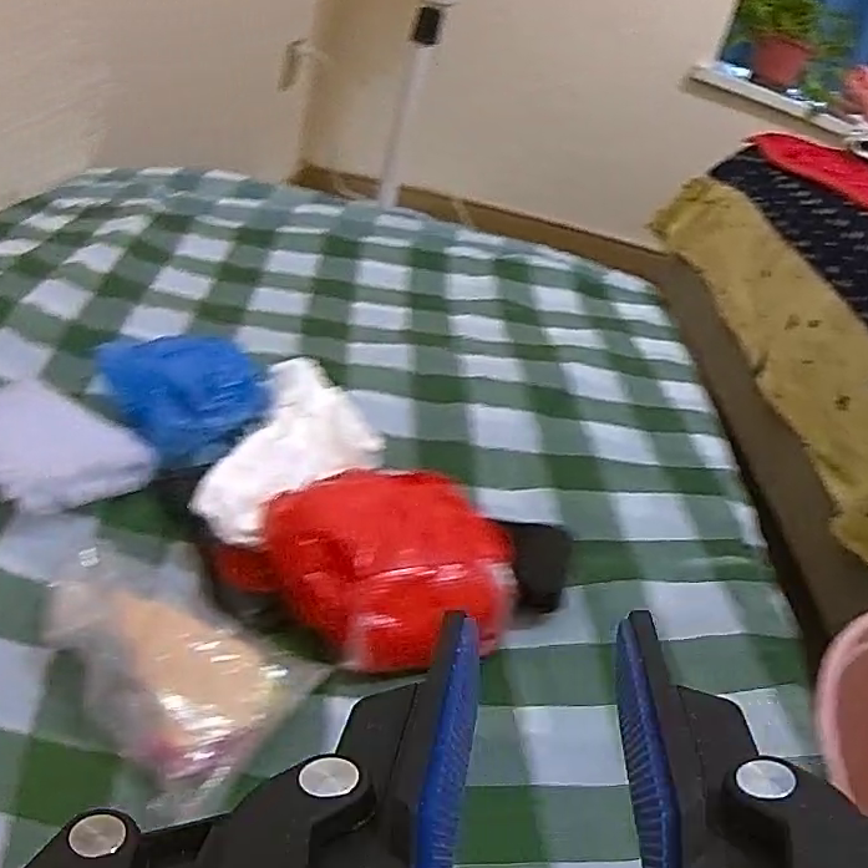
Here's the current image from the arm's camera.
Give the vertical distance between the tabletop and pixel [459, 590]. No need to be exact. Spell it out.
Two centimetres
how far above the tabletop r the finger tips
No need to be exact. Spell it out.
Ten centimetres
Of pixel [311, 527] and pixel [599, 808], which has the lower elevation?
Pixel [599, 808]
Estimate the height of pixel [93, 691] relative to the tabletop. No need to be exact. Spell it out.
Zero centimetres
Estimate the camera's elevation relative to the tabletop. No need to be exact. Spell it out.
Nineteen centimetres
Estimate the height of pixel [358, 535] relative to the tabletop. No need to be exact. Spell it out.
Three centimetres
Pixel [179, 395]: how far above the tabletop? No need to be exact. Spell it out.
Three centimetres
